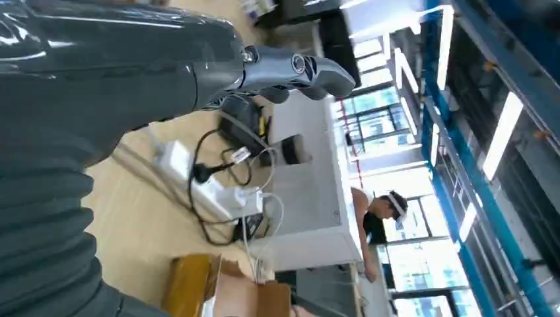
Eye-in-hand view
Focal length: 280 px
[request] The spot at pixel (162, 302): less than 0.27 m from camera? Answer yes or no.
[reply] no
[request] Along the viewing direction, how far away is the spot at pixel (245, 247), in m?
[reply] 0.598 m
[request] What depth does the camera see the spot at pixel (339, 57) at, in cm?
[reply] 101.8 cm
